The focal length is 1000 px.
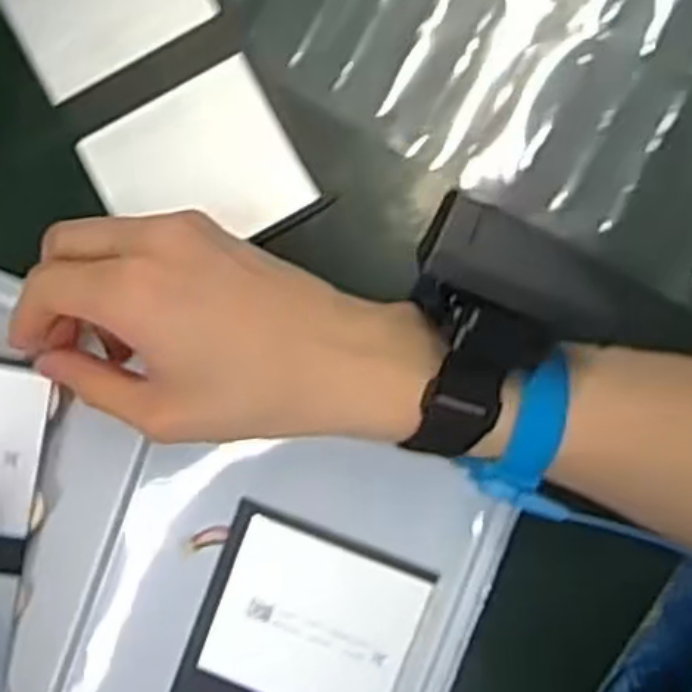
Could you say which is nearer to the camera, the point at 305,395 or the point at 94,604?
the point at 305,395

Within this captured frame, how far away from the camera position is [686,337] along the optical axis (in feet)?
1.40

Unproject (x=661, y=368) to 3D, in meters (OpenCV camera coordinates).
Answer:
(0.125, 0.009, 0.407)

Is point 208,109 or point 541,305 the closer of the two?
point 541,305

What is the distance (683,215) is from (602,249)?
1.39 inches

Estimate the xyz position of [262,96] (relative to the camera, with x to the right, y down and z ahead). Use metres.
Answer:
(-0.037, -0.108, 0.436)

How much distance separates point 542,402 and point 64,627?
0.767 feet

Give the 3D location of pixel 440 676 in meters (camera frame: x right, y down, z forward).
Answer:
(0.041, 0.144, 0.432)

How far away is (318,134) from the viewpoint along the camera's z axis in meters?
0.44

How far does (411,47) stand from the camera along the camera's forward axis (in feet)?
1.44

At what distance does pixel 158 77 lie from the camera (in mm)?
439

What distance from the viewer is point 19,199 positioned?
0.44 m

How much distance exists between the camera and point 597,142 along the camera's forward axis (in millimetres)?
426

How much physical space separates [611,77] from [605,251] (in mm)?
72

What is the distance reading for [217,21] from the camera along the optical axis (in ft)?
1.43

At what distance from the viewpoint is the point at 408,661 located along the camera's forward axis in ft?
1.43

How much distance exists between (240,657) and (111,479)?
0.10 m

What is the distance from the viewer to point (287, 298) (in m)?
0.35

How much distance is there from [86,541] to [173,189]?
0.526 ft

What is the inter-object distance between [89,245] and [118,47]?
120mm
